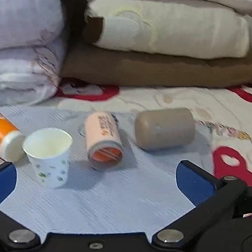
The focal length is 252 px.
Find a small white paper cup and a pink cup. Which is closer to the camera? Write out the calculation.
Small white paper cup: at (48, 155), depth ≈ 36.7 cm
Pink cup: at (104, 140), depth ≈ 40.8 cm
Compare the depths: 36.7 < 40.8
Answer: small white paper cup
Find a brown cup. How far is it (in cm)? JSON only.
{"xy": [165, 128], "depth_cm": 43.9}
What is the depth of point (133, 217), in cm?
34.7
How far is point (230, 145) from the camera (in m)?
0.518
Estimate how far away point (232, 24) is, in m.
0.607
